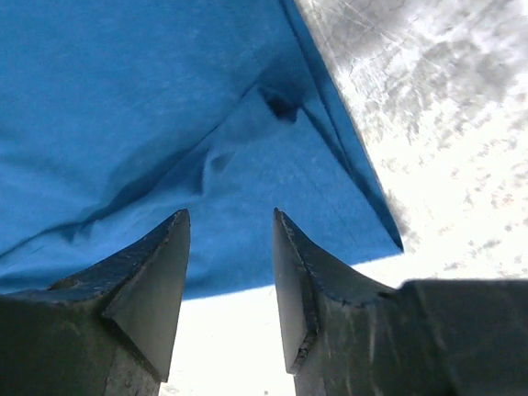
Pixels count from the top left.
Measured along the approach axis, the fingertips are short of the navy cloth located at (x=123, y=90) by 69 millimeters.
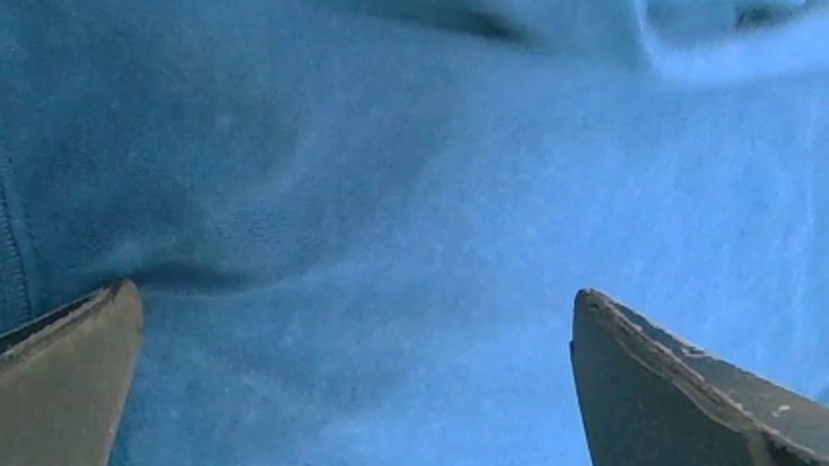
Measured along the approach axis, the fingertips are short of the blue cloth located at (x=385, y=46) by 54 millimeters.
